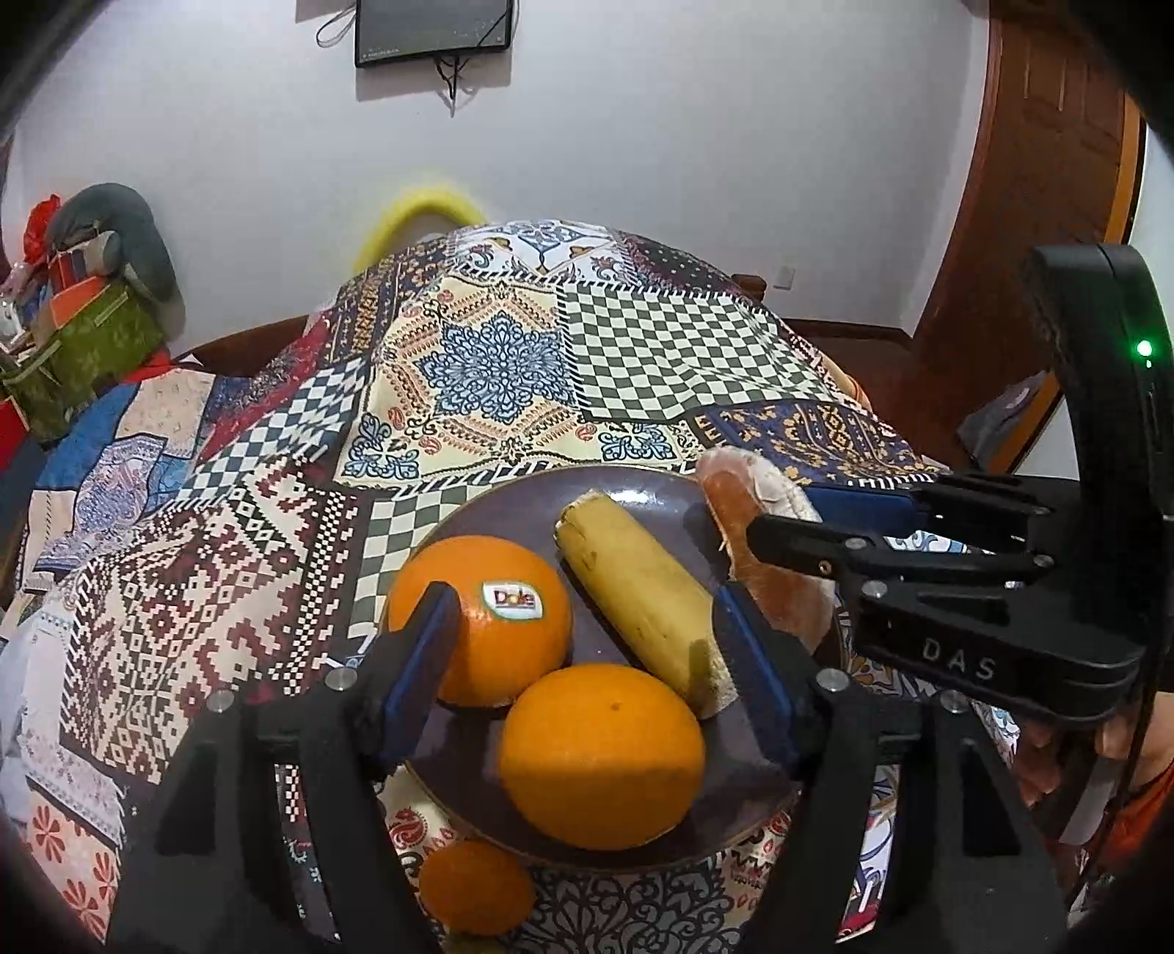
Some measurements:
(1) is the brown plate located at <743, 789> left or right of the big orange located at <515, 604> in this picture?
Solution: right
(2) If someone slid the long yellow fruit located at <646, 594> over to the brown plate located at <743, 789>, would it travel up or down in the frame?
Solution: down
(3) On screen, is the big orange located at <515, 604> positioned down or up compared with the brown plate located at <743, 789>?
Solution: up
